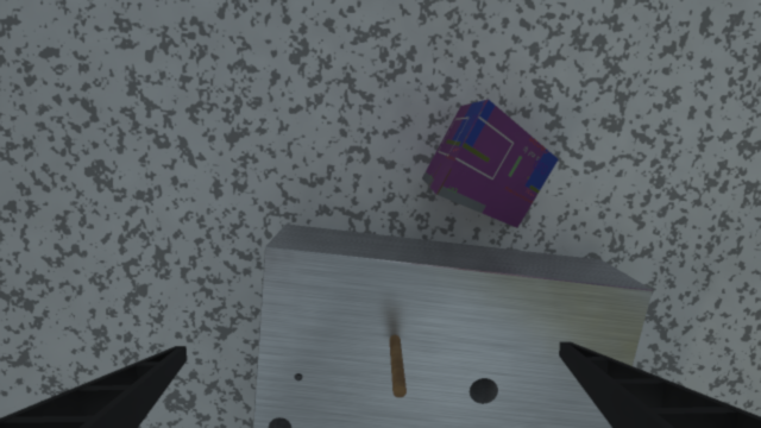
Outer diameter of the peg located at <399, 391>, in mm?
~5 mm

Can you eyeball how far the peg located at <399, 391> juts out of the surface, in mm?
~39 mm

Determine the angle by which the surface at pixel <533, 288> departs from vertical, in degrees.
~90°

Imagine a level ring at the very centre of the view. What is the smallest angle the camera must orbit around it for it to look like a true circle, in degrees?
~12°

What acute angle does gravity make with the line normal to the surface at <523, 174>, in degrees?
~42°

